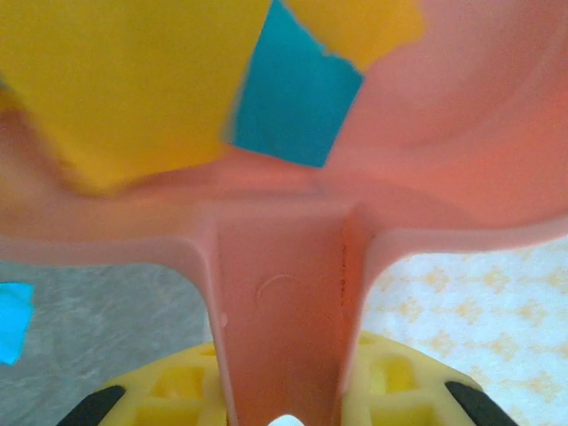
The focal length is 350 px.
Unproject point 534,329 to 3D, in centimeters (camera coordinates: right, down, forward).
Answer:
(50.7, 23.0, 68.7)

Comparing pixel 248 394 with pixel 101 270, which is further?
pixel 101 270

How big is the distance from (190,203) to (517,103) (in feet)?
0.23

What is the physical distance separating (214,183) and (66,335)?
1.505 feet

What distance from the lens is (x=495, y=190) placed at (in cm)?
6.6

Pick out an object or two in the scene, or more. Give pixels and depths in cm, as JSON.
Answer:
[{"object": "pink plastic dustpan", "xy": [284, 294], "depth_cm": 6.4}]

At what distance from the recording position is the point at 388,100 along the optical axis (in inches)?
2.99

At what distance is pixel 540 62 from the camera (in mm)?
70

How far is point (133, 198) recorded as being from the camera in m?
0.07

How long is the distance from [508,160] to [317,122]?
1.56 inches

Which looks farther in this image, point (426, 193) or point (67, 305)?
point (67, 305)

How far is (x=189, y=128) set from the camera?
7.2 centimetres

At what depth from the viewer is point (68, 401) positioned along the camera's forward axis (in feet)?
1.40

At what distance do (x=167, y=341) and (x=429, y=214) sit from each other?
2.209 ft

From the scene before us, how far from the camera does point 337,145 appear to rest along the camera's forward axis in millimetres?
77

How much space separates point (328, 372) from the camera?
69 millimetres

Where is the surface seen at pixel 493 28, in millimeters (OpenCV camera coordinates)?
(44, -38, 71)

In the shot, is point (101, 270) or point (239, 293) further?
point (101, 270)
